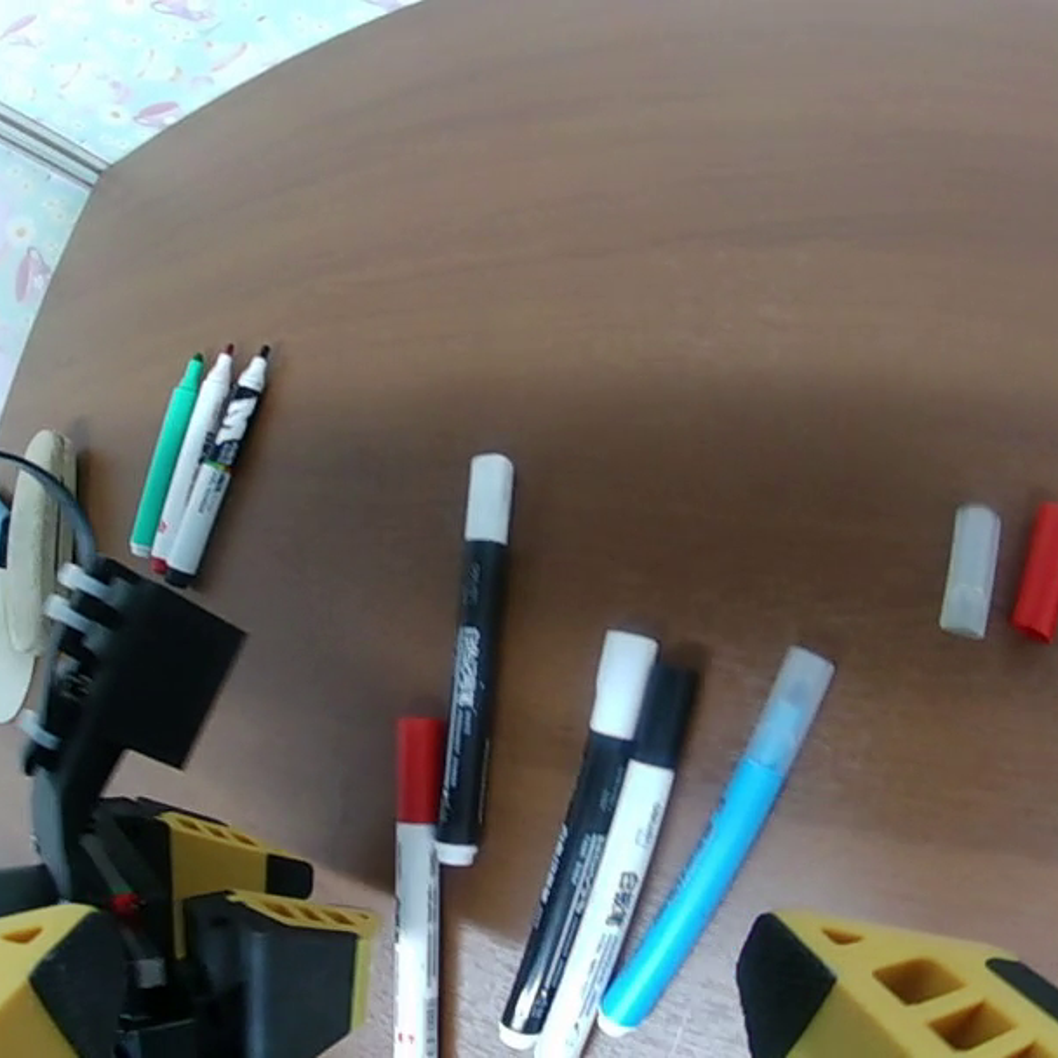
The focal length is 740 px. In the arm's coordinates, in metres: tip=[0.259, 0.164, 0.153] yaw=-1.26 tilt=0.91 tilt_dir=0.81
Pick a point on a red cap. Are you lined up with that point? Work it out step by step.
Red cap: at (416, 733)
Spot straight below the gripper: (694, 856)
Gap right in the image: about -0.097 m
Gap up in the image: about 0.044 m
Image right, in the arm's axes = (cos(yaw), sin(yaw)) = (cos(-1.26), sin(-1.26)) = (0.306, -0.952)
Image up, in the arm's axes = (-sin(yaw), cos(yaw)) = (0.952, 0.306)
Move = gap right * image right + gap up * image up = -0.097 * (0.306, -0.952) + 0.044 * (0.952, 0.306) = (0.012, 0.106) m
New position = tip + move = (0.259, 0.164) + (0.012, 0.106) = (0.271, 0.270) m
Length of the move = sqrt(0.012^2 + 0.106^2) = 0.107 m
Lined up (within 0.02 m)? 0.107 >= 0.02, so no
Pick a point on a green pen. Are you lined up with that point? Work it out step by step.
Green pen: at (185, 394)
Spot straight below the gripper: (694, 856)
Gap right in the image: about -0.259 m
Gap up in the image: about 0.238 m
Image right, in the arm's axes = (cos(yaw), sin(yaw)) = (cos(-1.26), sin(-1.26)) = (0.306, -0.952)
Image up, in the arm's axes = (-sin(yaw), cos(yaw)) = (0.952, 0.306)
Move = gap right * image right + gap up * image up = -0.259 * (0.306, -0.952) + 0.238 * (0.952, 0.306) = (0.147, 0.319) m
New position = tip + move = (0.259, 0.164) + (0.147, 0.319) = (0.406, 0.483) m
Length of the move = sqrt(0.147^2 + 0.319^2) = 0.351 m
Lined up (within 0.02 m)? 0.351 >= 0.02, so no
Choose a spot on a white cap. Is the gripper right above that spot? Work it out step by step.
White cap: at (968, 592)
Spot straight below the gripper: (694, 856)
Gap right in the image: about 0.092 m
Gap up in the image: about 0.066 m
Image right, in the arm's axes = (cos(yaw), sin(yaw)) = (cos(-1.26), sin(-1.26)) = (0.306, -0.952)
Image up, in the arm's axes = (-sin(yaw), cos(yaw)) = (0.952, 0.306)
Move = gap right * image right + gap up * image up = 0.092 * (0.306, -0.952) + 0.066 * (0.952, 0.306) = (0.091, -0.067) m
New position = tip + move = (0.259, 0.164) + (0.091, -0.067) = (0.350, 0.097) m
Length of the move = sqrt(0.091^2 + (-0.067)^2) = 0.113 m
Lined up (within 0.02 m)? 0.113 >= 0.02, so no
